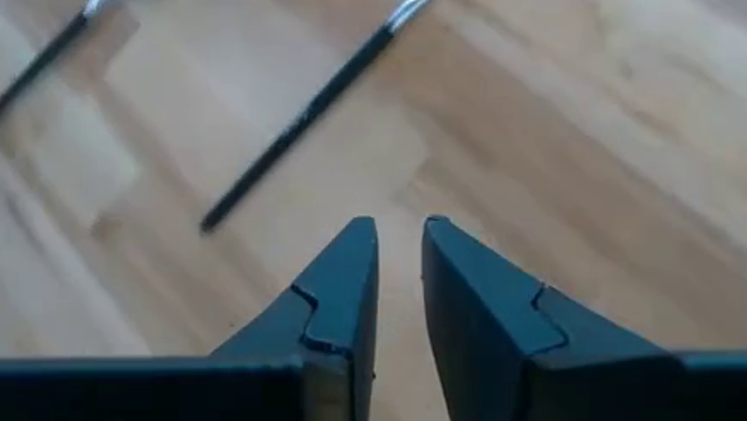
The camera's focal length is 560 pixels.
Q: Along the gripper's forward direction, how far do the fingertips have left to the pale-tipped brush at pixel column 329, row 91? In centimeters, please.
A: 11.1 cm
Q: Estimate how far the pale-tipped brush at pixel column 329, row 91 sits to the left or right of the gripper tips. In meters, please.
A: Left 0.020 m
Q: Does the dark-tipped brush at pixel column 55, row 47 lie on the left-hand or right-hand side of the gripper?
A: Left
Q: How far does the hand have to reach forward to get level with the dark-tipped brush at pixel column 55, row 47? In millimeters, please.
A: 158 mm
